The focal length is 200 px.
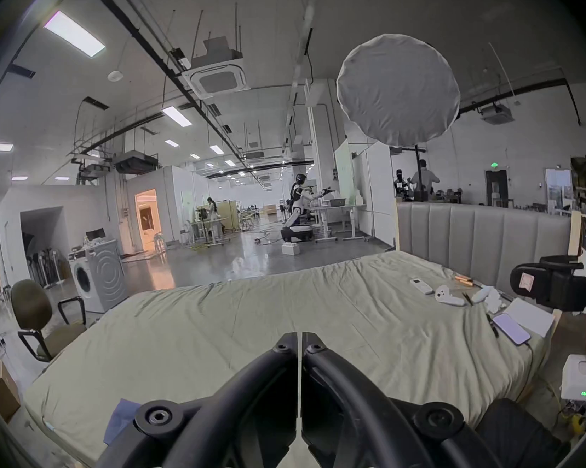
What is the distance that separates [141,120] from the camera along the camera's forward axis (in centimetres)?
368.0

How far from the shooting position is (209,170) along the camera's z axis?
7.47 m

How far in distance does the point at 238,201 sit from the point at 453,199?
9.21m

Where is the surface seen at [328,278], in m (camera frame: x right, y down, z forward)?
(0.193, 0.239, 1.053)

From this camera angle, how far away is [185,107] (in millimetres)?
3845

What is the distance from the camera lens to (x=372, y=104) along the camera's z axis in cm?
113.1

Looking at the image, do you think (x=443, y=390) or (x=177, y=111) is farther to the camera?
(x=177, y=111)

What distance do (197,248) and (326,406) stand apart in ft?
20.16

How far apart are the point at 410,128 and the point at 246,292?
4.936ft

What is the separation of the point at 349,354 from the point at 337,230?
4.89 metres

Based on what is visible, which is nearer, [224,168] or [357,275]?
[357,275]

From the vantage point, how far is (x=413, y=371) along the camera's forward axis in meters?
0.36

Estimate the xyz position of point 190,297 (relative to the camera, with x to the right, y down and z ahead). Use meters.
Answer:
(-0.572, 0.344, 0.992)

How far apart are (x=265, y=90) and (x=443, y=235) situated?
728.9 cm

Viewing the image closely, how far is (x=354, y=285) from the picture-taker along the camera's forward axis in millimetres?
912

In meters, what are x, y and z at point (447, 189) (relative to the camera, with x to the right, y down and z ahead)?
(7.299, -2.231, 7.598)

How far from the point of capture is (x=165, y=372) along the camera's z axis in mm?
429

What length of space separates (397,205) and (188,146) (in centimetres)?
819.4

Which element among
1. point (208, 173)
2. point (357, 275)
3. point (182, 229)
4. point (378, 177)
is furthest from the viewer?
point (208, 173)

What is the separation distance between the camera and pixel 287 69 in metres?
4.87

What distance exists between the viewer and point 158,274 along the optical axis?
342.9 centimetres

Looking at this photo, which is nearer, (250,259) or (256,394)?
(256,394)

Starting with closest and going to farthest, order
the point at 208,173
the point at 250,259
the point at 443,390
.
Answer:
the point at 443,390 → the point at 250,259 → the point at 208,173
